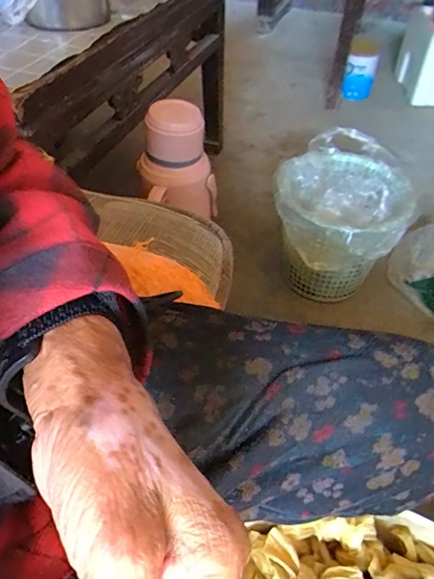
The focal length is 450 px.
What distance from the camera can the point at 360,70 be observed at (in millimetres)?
1562

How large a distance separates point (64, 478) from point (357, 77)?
1697 mm

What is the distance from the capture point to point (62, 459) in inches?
5.81

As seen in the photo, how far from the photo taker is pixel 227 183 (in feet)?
4.308

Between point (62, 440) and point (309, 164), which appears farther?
point (309, 164)

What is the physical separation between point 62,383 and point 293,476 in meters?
0.172

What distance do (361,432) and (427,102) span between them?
169.3cm

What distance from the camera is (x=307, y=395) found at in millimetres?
281

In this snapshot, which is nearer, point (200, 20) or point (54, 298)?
point (54, 298)

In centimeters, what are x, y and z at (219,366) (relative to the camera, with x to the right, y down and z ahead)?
(0.1, 5.0, 28.9)

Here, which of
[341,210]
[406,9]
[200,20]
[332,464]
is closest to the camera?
[332,464]

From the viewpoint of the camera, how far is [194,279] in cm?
44.2

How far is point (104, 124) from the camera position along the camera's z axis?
0.793 m

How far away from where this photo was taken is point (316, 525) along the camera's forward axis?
350 mm

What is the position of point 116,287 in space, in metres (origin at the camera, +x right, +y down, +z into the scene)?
(-0.045, -0.001, 0.201)

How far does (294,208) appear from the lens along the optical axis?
0.777 m

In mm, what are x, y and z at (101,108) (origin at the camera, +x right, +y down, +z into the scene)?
(-199, -311, 772)

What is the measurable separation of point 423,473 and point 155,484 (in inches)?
8.08

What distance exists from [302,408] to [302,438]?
18mm

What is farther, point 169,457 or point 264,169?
point 264,169

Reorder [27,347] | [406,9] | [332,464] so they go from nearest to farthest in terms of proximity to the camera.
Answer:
[27,347]
[332,464]
[406,9]

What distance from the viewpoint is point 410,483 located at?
0.285 m

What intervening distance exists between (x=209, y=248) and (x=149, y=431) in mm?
337
